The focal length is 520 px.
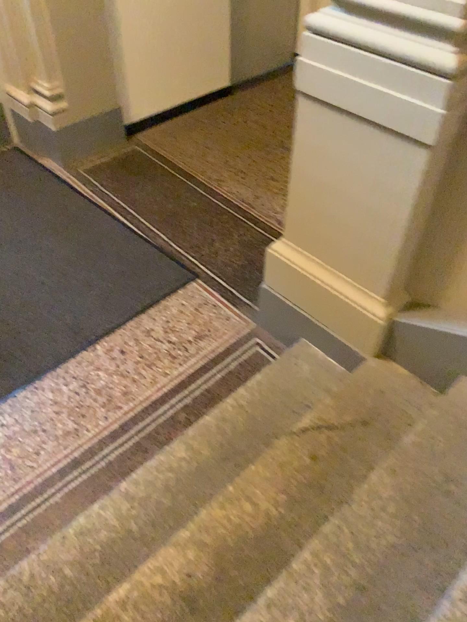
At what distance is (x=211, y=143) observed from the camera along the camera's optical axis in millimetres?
3896

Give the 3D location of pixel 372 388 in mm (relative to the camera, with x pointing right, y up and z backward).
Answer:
(537, -325, -1988)

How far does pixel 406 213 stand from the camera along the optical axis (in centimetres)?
167

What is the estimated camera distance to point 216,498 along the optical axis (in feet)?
5.78

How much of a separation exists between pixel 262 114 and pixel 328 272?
263cm

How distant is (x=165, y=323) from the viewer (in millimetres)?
2596

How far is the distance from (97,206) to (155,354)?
51.4 inches

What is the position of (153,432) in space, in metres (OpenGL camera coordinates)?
(-0.33, -0.53, -2.16)

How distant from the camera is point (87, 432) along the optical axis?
215 centimetres

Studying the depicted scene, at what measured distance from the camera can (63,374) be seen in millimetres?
2369

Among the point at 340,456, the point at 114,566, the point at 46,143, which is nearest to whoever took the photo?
the point at 114,566

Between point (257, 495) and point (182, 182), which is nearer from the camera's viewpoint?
point (257, 495)

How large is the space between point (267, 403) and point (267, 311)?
515mm

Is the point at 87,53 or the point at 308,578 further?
the point at 87,53

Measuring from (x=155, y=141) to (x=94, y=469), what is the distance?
2637mm

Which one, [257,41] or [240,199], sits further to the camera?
[257,41]

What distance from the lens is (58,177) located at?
140 inches

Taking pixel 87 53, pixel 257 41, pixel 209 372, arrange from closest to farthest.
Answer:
pixel 209 372 → pixel 87 53 → pixel 257 41

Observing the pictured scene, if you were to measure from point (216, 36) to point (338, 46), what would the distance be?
298 centimetres

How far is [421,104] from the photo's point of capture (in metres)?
1.44

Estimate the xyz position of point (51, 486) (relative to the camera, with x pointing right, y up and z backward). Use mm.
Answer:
(-697, -699, -1987)

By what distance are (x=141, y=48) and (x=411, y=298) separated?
2.78 meters

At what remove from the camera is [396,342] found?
201 cm
